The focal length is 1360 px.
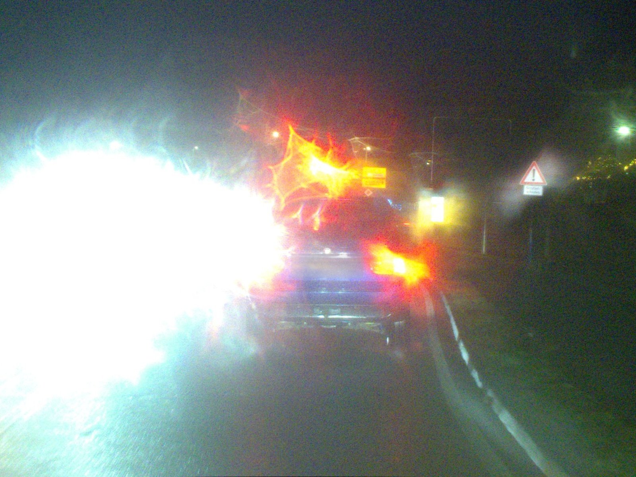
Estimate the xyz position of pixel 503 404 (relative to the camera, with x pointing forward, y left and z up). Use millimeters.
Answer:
(10769, -1461, -1295)

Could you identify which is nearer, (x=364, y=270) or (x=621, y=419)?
(x=621, y=419)

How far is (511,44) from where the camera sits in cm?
4210

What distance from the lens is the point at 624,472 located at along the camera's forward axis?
738 centimetres

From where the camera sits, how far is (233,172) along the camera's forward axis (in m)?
13.8

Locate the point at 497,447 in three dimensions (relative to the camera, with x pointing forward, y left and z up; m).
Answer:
(9.02, -1.19, -1.37)

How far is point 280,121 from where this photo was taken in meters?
13.8

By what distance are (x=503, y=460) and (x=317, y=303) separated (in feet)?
17.7

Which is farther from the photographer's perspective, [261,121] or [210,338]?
[210,338]

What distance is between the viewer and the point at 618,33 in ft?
136

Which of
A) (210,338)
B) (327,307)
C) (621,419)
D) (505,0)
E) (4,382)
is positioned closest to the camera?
(621,419)

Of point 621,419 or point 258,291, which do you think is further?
point 258,291

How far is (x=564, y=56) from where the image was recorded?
41904 millimetres

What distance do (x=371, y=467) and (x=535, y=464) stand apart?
38.5 inches

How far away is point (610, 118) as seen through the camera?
4178 centimetres

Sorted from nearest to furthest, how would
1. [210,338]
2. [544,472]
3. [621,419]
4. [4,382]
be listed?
1. [544,472]
2. [621,419]
3. [4,382]
4. [210,338]

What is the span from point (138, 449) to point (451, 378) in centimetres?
480

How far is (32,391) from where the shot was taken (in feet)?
37.1

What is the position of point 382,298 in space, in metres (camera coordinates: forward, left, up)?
(13.83, -0.65, -0.61)

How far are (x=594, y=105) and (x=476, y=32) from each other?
424 cm

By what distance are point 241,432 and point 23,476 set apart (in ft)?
6.67

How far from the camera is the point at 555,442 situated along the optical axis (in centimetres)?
849

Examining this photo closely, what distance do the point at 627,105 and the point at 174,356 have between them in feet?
98.6
